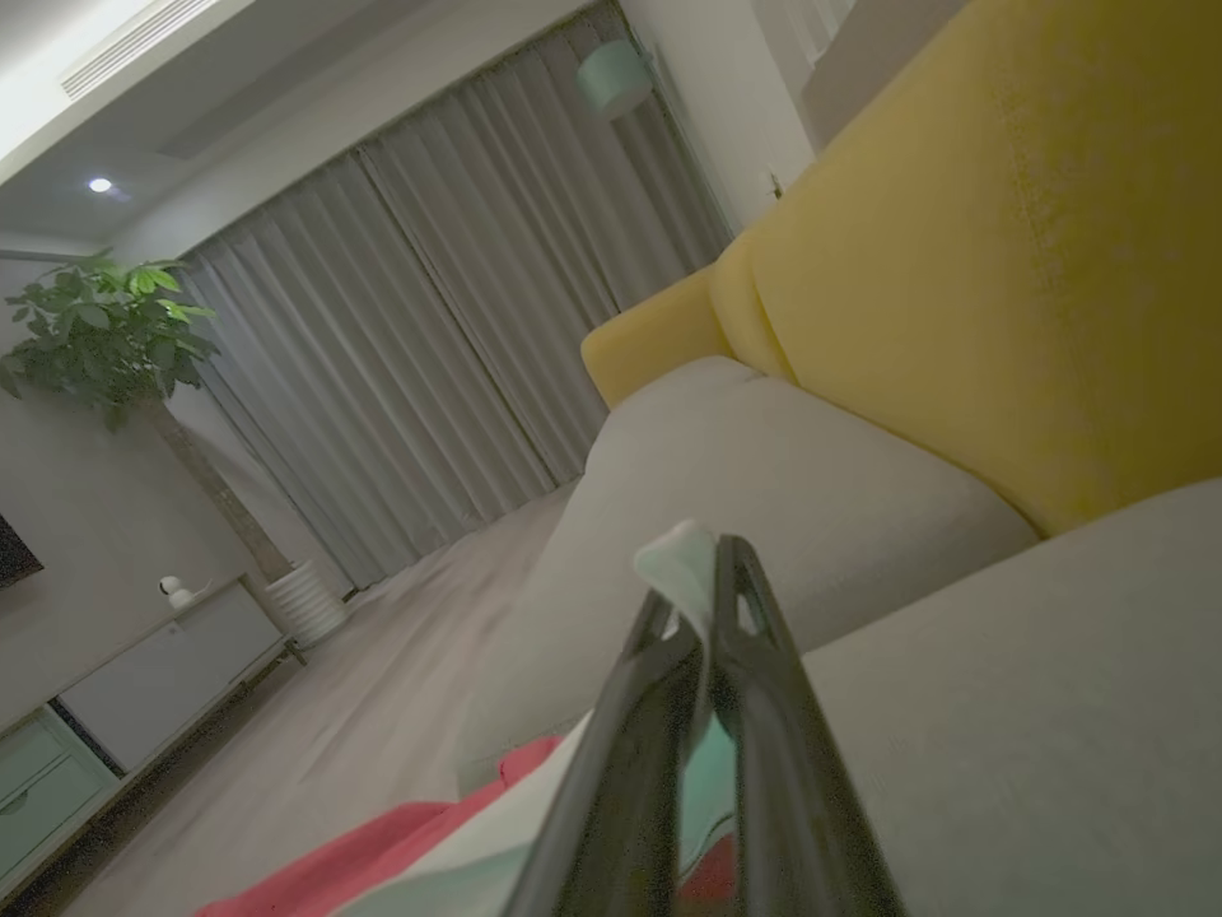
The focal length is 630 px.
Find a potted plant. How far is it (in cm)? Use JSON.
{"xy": [106, 331], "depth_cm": 252.6}
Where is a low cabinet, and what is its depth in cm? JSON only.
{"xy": [82, 713], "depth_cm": 183.4}
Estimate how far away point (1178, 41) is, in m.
0.329
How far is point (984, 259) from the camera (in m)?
0.441
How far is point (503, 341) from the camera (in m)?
3.464
